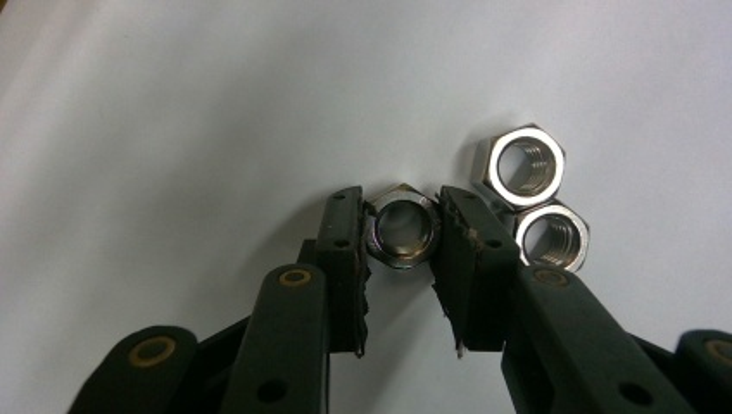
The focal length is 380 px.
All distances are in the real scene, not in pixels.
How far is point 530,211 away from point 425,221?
28 millimetres

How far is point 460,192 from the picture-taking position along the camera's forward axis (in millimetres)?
96

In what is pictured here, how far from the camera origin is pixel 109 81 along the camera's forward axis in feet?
0.345

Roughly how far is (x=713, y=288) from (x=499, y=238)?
0.097 metres

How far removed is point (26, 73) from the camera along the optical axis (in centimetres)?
10.4

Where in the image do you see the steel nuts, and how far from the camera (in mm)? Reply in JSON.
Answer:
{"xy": [520, 168], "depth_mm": 108}

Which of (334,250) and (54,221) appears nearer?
(334,250)

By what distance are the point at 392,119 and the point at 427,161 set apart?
0.051 feet

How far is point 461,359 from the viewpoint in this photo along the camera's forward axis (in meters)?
0.114

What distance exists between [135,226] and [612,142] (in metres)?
0.142

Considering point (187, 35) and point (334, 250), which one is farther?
point (187, 35)

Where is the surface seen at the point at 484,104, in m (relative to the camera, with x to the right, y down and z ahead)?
(0.034, -0.030, 0.108)

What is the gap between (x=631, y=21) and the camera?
0.107 meters

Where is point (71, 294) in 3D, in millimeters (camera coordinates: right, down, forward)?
(-87, 26, 109)

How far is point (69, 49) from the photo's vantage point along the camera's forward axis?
10.4 cm

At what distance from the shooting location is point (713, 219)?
113 millimetres

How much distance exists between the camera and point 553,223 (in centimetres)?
10.4
